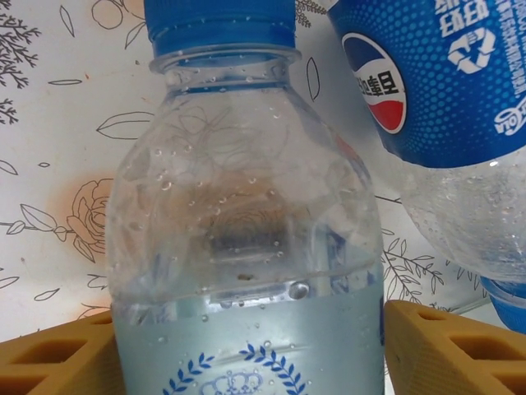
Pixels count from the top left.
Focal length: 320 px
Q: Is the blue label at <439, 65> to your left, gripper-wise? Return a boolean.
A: false
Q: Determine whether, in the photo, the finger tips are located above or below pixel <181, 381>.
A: above
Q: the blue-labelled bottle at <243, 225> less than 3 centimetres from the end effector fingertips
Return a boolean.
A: false
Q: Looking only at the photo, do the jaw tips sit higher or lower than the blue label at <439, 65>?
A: lower
